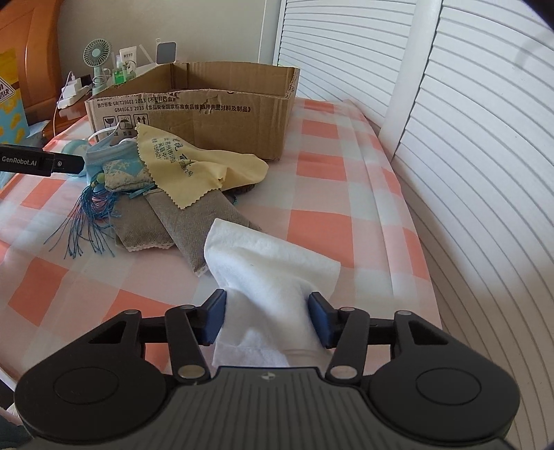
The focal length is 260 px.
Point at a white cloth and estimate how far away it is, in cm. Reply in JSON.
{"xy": [268, 277], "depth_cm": 14.5}
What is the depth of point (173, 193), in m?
0.194
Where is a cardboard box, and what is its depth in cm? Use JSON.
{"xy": [235, 107], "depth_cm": 23.1}
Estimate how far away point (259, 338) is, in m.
0.137
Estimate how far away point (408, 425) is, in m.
0.038
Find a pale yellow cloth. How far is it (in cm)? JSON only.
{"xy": [185, 171], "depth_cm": 21.0}
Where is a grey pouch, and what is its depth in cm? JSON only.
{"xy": [187, 225], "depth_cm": 18.3}
